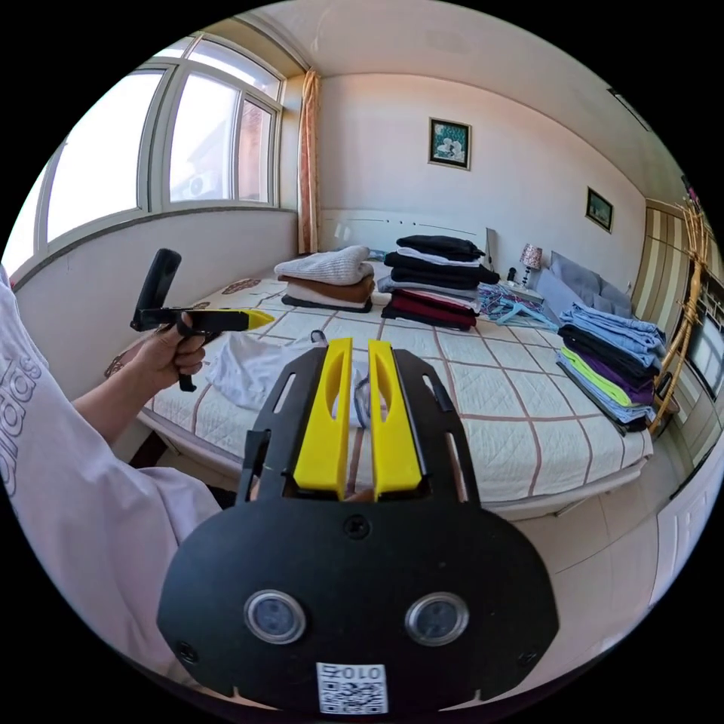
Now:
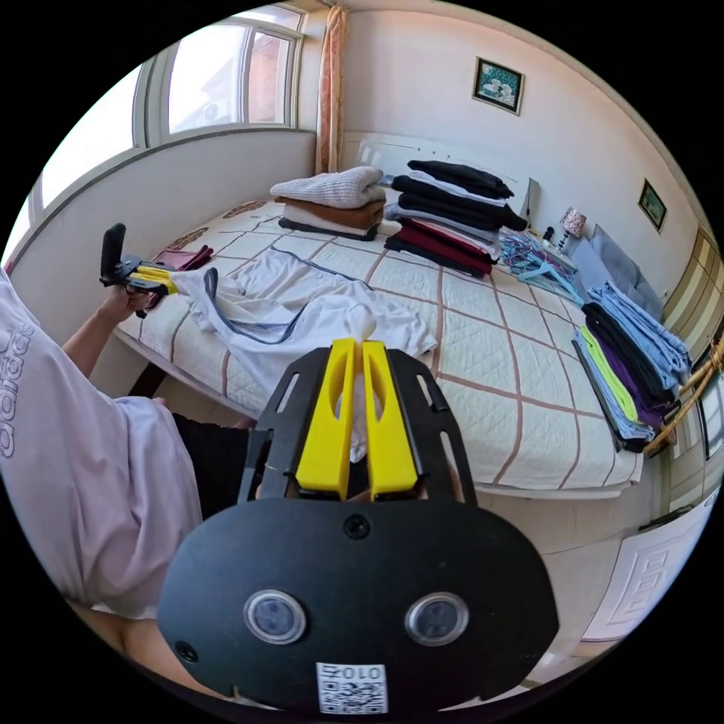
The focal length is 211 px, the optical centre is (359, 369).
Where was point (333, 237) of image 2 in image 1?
[335, 311]
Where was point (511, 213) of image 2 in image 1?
[485, 270]
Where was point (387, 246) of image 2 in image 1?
[384, 316]
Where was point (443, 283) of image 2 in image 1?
[439, 341]
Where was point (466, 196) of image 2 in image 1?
[448, 264]
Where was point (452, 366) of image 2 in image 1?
[468, 407]
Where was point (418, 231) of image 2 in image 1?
[410, 299]
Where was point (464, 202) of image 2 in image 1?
[446, 269]
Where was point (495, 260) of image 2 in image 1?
[477, 313]
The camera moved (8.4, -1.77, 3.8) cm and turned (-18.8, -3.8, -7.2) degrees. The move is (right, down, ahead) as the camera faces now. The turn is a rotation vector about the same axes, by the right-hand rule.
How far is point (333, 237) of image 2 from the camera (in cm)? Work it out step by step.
In image 1: (335, 311)
Lens distortion: too large to triangulate
Depth ≈ 60.5 cm
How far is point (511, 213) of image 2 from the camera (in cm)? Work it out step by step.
In image 1: (485, 270)
Lens distortion: too large to triangulate
Depth ≈ 35.4 cm
